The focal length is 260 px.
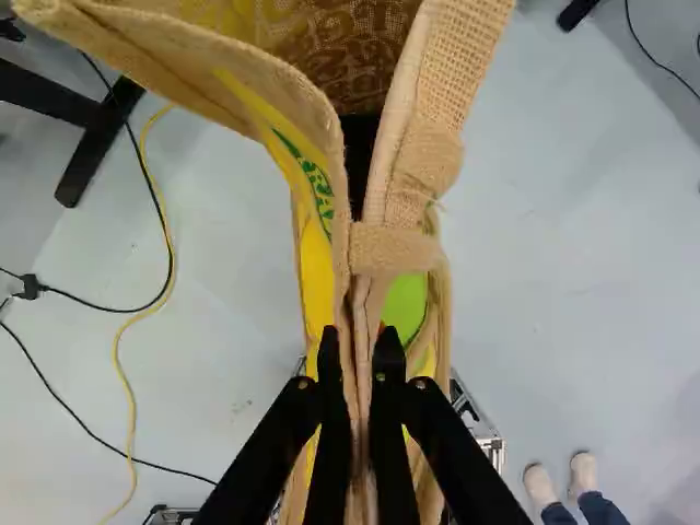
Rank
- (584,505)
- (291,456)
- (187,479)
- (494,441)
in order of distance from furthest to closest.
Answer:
1. (187,479)
2. (584,505)
3. (494,441)
4. (291,456)

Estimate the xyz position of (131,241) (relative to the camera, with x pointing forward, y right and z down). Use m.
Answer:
(1.042, -0.923, -0.127)

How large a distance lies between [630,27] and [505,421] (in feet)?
5.346

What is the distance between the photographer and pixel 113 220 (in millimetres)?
1029

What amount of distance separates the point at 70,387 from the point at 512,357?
200.6 centimetres

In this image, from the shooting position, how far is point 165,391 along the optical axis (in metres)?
1.157

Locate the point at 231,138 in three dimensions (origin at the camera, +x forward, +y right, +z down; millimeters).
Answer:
(964, -477, -498)

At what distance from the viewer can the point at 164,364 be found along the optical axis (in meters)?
1.135

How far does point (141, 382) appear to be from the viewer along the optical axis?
3.773 feet

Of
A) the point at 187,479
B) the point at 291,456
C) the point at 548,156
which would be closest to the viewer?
the point at 291,456

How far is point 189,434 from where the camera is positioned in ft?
3.923

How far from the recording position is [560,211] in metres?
1.007

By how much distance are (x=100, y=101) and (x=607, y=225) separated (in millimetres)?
2017

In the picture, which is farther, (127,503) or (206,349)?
(127,503)

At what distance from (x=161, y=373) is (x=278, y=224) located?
2.805ft

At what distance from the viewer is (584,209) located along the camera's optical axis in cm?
100.3

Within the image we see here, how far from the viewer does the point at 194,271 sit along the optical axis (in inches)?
41.83

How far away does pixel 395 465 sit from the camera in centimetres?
9.1

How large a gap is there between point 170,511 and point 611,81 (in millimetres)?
2695

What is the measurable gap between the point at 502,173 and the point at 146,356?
1.661 m

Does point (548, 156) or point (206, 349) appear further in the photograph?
point (206, 349)

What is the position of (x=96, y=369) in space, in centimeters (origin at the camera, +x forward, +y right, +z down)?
(114.1, -118.4, 43.5)

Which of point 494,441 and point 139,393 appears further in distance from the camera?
point 139,393
